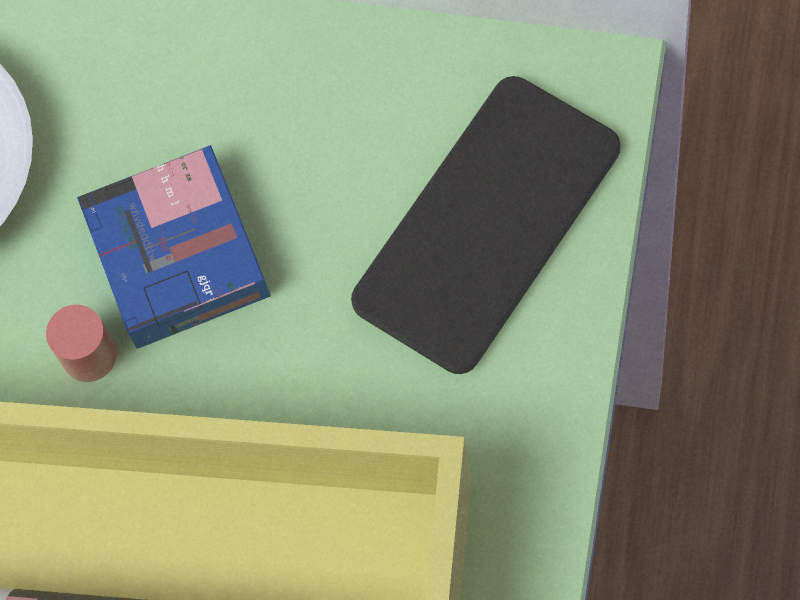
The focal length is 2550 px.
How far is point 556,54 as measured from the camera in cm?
132.7

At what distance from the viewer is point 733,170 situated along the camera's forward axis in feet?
6.627

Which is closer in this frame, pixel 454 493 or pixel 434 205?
pixel 454 493

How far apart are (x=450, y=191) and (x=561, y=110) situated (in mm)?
72

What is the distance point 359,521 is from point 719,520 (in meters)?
0.730

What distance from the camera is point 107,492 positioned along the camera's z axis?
1.265 metres

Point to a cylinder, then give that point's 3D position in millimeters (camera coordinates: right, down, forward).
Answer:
(81, 343), at (-157, 21, 1254)

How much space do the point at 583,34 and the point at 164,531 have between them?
33.8cm

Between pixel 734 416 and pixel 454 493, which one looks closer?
pixel 454 493

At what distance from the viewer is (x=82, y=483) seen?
1.267 metres

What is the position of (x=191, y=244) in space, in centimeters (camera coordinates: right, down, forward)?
(-10.5, -2.8, 127.9)

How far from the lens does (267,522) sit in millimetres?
1254

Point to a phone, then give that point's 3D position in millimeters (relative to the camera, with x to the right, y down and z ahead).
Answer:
(485, 224), at (43, -38, 1290)

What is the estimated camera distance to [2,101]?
132.3 centimetres

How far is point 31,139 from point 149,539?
0.216 metres

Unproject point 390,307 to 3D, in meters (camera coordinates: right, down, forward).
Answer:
(-0.005, 0.004, 1.280)

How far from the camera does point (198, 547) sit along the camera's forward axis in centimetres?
125.2

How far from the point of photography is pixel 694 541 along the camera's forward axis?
1.925 meters
